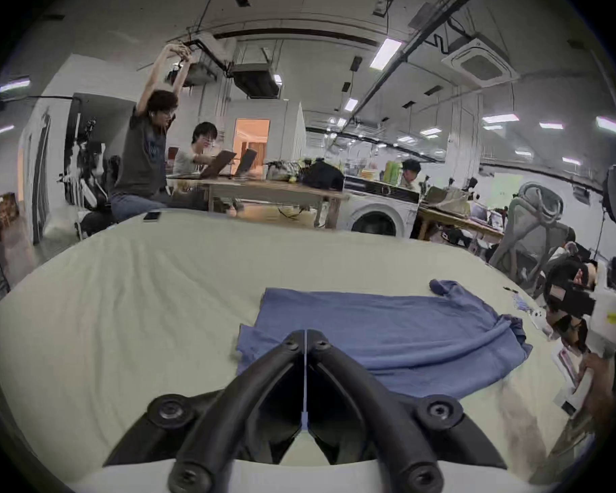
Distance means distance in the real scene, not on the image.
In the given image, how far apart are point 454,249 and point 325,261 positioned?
3.118 ft

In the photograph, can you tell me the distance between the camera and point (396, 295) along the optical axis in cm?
44.9

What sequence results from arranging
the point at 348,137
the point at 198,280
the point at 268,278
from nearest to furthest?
the point at 198,280 < the point at 268,278 < the point at 348,137

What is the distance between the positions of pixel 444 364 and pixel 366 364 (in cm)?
15.9

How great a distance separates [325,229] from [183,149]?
1.396m

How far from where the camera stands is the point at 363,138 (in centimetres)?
690.6

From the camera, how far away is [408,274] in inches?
22.54

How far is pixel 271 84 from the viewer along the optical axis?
4028 mm

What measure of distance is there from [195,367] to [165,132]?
1492 mm

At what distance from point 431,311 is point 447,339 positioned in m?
0.083

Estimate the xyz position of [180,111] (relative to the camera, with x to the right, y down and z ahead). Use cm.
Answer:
(-344.3, -371.5, 361.2)

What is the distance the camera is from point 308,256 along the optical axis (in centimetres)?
59.8

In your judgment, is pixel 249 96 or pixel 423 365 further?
pixel 249 96

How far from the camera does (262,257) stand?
53.7 centimetres

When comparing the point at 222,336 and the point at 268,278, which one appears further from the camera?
the point at 268,278

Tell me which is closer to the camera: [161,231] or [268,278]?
[268,278]

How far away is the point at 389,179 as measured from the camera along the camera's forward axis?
1.193 meters

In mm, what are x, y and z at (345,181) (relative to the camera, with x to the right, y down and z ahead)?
(242, -418, 1189)

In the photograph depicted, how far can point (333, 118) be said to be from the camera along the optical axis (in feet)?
21.542

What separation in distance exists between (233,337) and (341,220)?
3.676 ft

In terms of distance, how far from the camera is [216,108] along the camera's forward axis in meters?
4.251

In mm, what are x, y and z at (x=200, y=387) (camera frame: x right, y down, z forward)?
(-134, 178, 175)

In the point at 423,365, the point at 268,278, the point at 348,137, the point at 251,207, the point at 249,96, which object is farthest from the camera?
the point at 348,137
